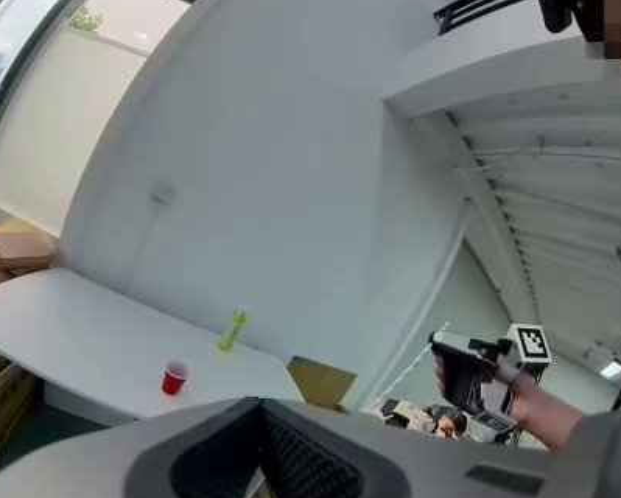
Q: Who's closer to the camera, the red cup at pixel (173, 380) or the spot at (58, 170)?
A: The red cup at pixel (173, 380)
Q: camera to the spot at (456, 402) distance pls
A rough figure will do.
A: Approx. 322 millimetres
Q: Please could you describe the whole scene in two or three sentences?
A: A tilted, wide-angle view shows a white table against a plain pale wall, with a red cup and a yellow-green bottle-like object standing on it. On the right, a person's arm reaches in holding a device, near a black-and-white square marker, beneath a white ribbed ceiling. Dark gripper parts are visible along the bottom edge, and cardboard can be seen near the table.
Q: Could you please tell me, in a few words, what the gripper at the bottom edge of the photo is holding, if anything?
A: Nothing that can be seen.
Q: Compute the depth of the spot at (245, 92) in camera coordinates. A rough figure will do.
A: Approx. 1046 millimetres
Q: Are the camera and the spot at (377, 106) more than 2000 millimetres apart?
A: No
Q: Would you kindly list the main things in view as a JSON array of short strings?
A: ["red cup", "yellow-green bottle-like object", "white table", "cardboard box", "white wall", "person's hand and forearm", "handheld device with a black-and-white square marker", "gripper"]
